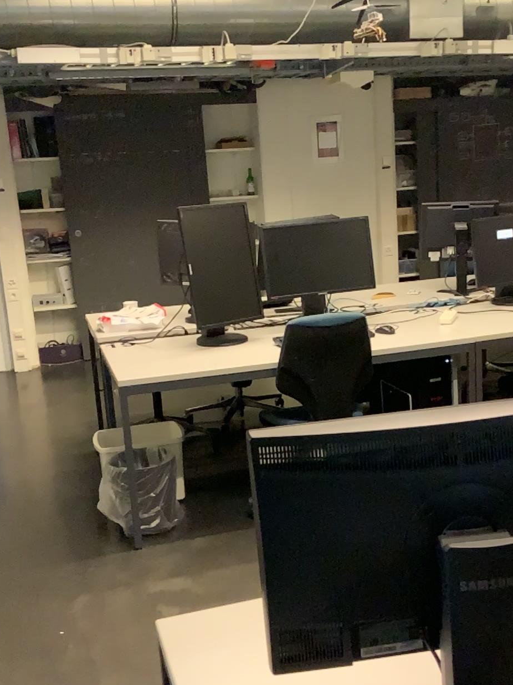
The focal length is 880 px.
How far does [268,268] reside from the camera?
4605 mm

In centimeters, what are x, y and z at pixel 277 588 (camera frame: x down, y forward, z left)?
(33, 119, -3)

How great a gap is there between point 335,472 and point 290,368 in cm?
240

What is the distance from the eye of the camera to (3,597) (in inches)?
131

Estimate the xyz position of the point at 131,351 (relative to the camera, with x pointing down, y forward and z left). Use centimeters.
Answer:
(4, 403, 56)

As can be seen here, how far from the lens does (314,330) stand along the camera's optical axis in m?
3.58

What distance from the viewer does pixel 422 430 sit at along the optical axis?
3.79 ft

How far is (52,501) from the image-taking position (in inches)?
167

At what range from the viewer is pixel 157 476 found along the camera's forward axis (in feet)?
12.1

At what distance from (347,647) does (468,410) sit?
372 millimetres

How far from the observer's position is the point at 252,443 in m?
1.16

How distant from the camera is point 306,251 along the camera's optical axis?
14.3 ft

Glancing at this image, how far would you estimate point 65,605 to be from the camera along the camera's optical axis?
3223 millimetres

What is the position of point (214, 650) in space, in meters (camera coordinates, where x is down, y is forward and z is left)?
(0.53, 1.50, 0.07)
